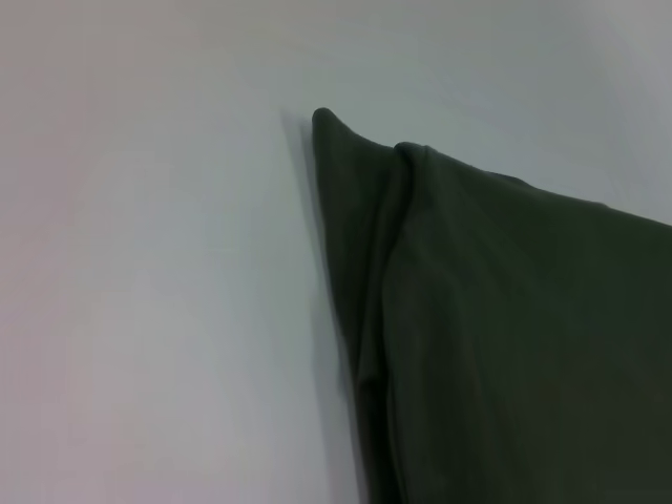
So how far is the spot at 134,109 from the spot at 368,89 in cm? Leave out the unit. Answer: 14
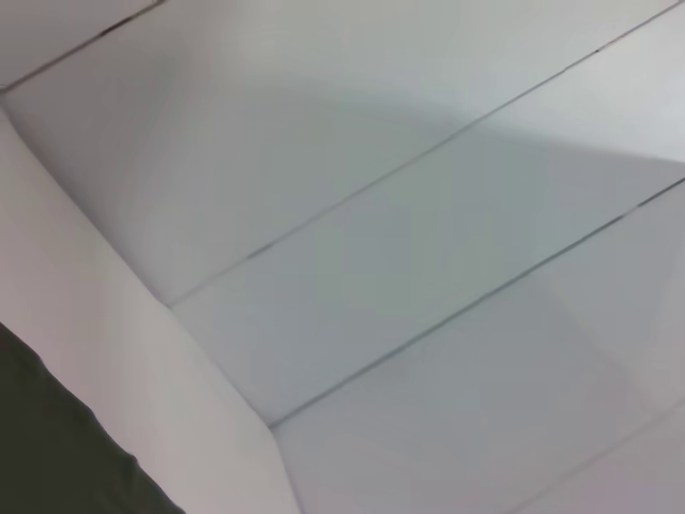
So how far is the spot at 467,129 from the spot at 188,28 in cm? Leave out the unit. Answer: 46
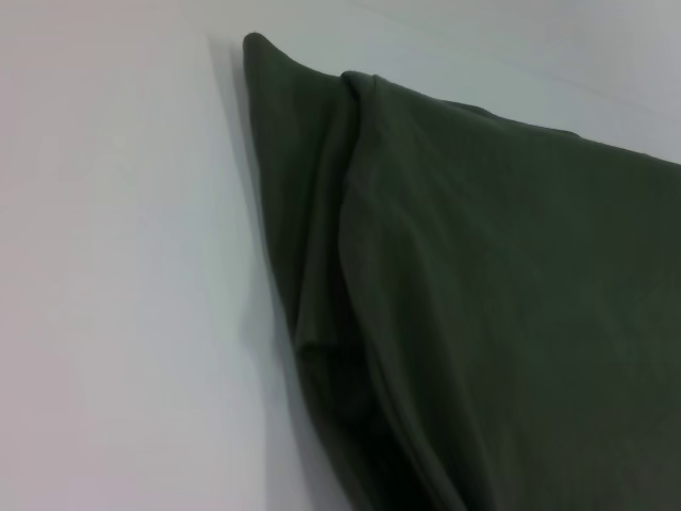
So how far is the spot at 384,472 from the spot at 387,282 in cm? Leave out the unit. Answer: 7
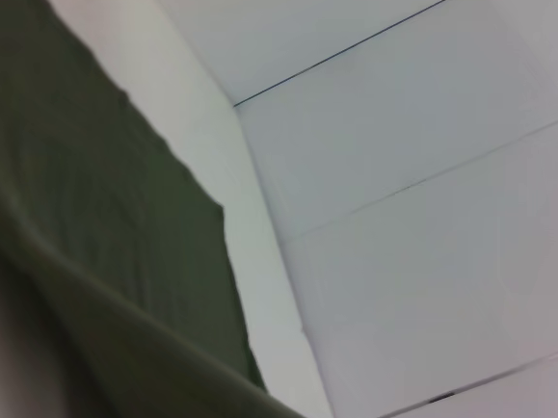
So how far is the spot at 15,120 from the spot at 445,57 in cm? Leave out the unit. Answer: 98
